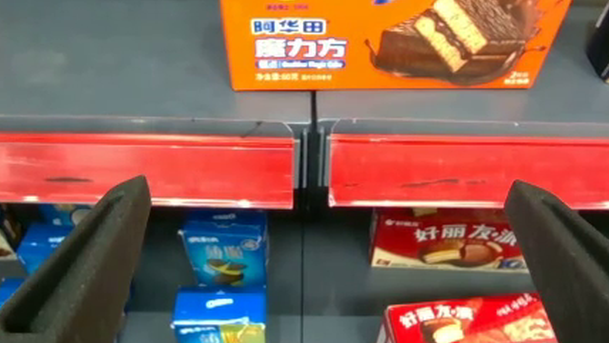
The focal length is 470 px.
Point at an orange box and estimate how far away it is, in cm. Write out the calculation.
Pixel: (349, 20)
Edge pixels: (224, 21), (561, 21)
Size in the image = 561 − 224 = 337 px
Actual size ≈ 17.0 cm
Depth = focal length × actual size / size in the image = 470 × 17.0 / 337 = 23.7 cm
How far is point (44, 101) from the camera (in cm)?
26.3
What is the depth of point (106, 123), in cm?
25.4
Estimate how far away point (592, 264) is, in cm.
9.2
